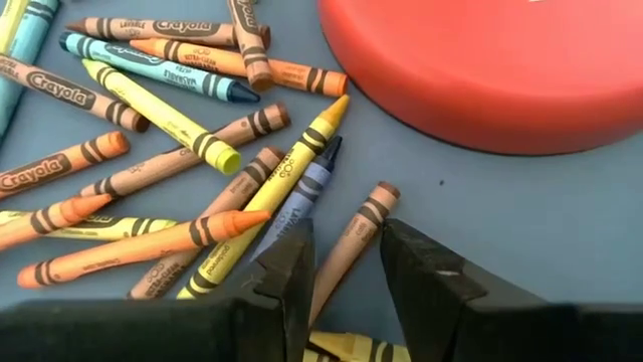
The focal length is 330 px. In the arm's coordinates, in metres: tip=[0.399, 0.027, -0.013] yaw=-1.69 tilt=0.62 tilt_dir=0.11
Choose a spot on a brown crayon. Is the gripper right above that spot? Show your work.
Brown crayon: pixel (351, 241)
Spot straight below the gripper: (354, 236)
Gap right in the image ≈ -0.001 m
Gap up in the image ≈ -0.002 m
Image right, in the arm's axes = (cos(yaw), sin(yaw)) = (cos(-1.69), sin(-1.69)) = (-0.119, -0.993)
Image up, in the arm's axes = (-sin(yaw), cos(yaw)) = (0.993, -0.119)
Move = gap right × image right + gap up × image up = -0.001 × (-0.119, -0.993) + (-0.002) × (0.993, -0.119) = (-0.002, 0.001) m
New position = tip + move = (0.399, 0.027) + (-0.002, 0.001) = (0.397, 0.028) m
Distance to move = √((-0.002)² + 0.001²) = 0.002 m
Lined up (within 0.02 m)? 0.002 < 0.02, so yes
